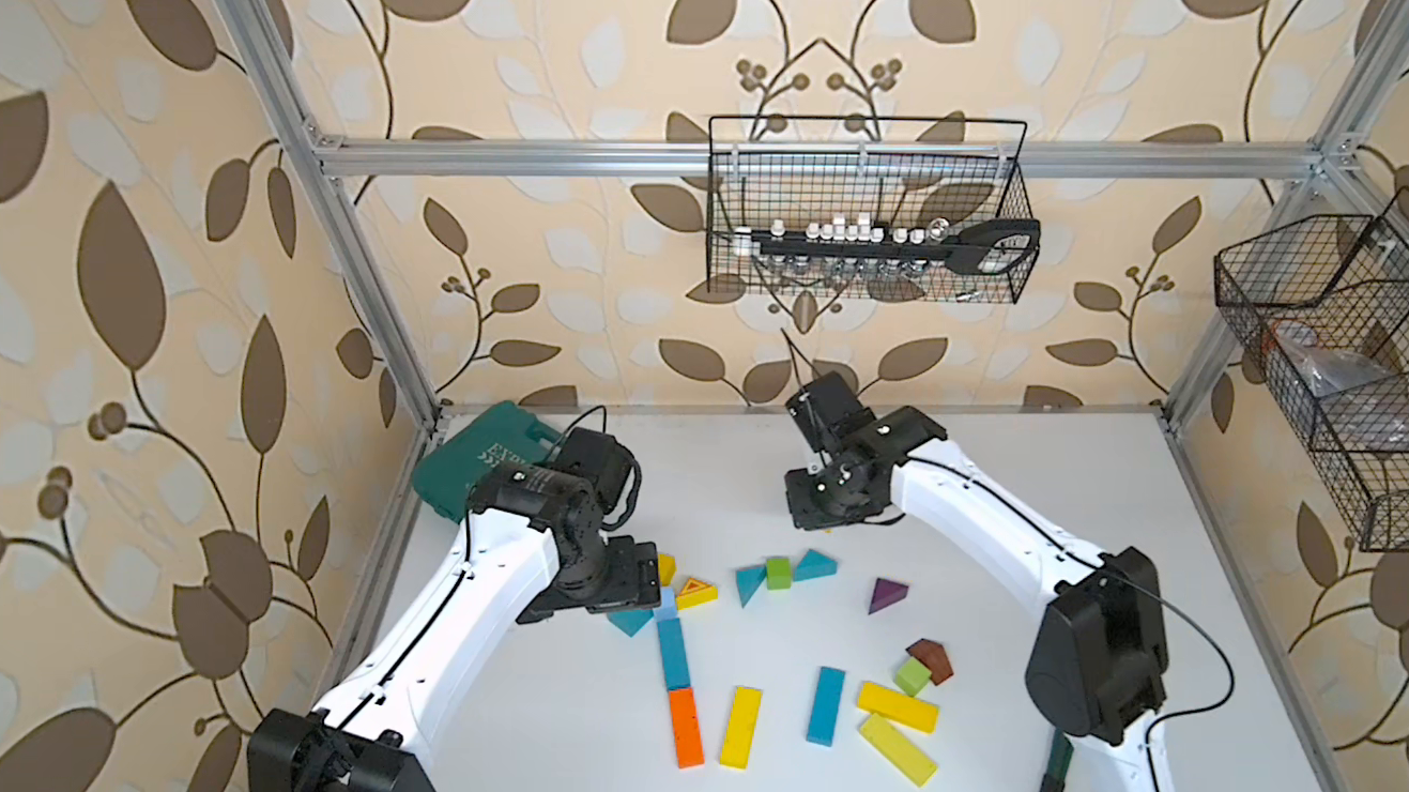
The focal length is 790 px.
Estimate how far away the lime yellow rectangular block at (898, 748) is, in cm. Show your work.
Actual span ≈ 9.5 cm
Edges: (867, 716), (930, 779)
Span in the image = √((930 − 867)² + (779 − 716)²) = 89 px
Distance = focal length × actual span / span in the image = 790 × 9.5 / 89 = 84.3 cm
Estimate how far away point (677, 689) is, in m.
0.936
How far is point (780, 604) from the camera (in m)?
1.014
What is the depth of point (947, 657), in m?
0.950
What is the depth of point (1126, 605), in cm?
59.7
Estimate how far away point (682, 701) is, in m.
0.921
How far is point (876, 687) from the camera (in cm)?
93.9
